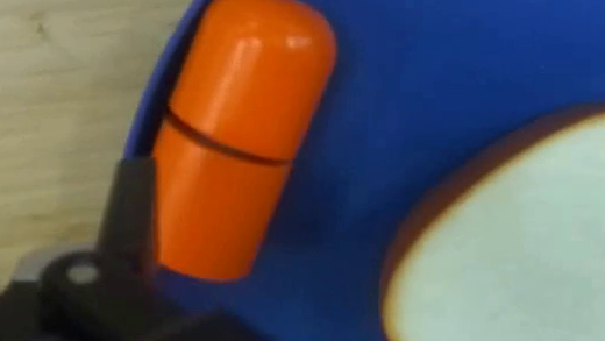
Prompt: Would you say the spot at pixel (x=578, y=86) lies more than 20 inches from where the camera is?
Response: Nope.

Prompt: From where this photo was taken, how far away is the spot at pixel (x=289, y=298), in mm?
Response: 245 millimeters.

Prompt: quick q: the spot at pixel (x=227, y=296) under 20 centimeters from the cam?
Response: Nope.

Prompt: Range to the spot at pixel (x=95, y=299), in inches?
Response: 4.3 inches.

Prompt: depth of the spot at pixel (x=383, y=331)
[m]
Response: 0.252 meters.

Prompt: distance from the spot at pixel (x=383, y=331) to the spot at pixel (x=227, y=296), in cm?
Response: 4.6 centimeters.

